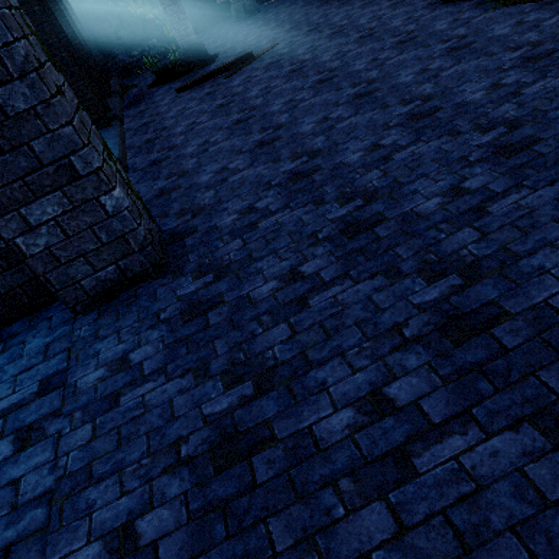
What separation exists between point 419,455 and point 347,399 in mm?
535

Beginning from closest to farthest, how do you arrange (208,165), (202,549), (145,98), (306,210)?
1. (202,549)
2. (306,210)
3. (208,165)
4. (145,98)

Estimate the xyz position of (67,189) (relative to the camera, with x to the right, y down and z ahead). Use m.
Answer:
(-1.73, -0.71, 3.98)

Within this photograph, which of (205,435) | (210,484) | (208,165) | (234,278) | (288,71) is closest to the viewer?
(210,484)

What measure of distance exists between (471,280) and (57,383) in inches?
128

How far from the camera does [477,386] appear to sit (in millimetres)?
2265

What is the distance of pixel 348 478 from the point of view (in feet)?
7.00

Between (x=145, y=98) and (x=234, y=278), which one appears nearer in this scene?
(x=234, y=278)

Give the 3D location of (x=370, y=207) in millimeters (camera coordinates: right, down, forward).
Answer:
(807, -615, 4066)

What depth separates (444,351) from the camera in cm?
252

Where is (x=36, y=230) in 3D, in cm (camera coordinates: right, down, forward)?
(-202, -39, 406)

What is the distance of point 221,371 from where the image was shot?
3.10 meters

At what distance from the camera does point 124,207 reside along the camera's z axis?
4200 mm

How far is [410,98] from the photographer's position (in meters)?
5.72

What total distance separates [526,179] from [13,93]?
385 centimetres

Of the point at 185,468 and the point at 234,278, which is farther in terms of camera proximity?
the point at 234,278

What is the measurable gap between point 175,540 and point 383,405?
1.25 metres

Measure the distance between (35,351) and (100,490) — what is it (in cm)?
206

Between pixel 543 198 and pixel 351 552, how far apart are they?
8.97 ft

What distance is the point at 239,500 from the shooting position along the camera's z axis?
7.46ft

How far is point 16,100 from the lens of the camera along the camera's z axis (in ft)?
11.9

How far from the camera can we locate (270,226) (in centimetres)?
449
